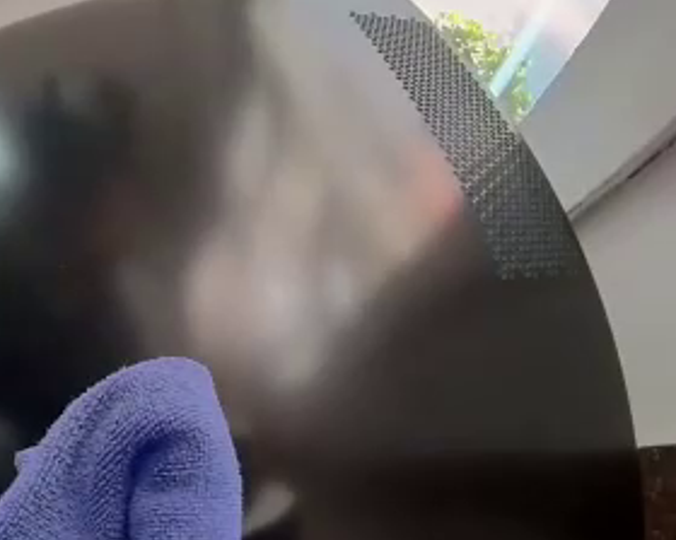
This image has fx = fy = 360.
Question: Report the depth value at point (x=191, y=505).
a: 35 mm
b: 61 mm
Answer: b

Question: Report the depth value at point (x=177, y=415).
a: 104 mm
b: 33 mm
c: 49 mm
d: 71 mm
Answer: d

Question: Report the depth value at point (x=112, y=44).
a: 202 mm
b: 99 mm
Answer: a

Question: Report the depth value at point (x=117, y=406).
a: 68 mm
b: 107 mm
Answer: a

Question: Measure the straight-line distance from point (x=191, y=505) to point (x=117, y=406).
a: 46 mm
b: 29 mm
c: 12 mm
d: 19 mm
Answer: b

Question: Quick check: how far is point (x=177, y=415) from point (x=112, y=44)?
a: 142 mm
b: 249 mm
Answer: b

